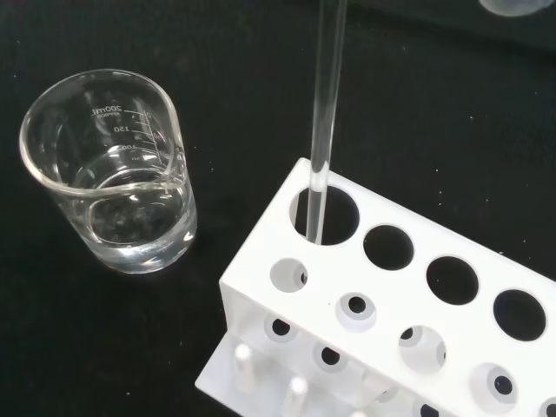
Looking through the camera, the point at (517,239) is about 325 mm away.
In this image, the depth of the point at (91,184) is roughly 290 mm.
The distance from the camera to the point at (163,383) is 279 mm.
The distance separating the point at (163,383) and the point at (491,277) is roughly 171 mm.
The point at (491,277) is at a depth of 218 mm.
The estimated depth of the point at (360,265) from the camera is 219 mm.
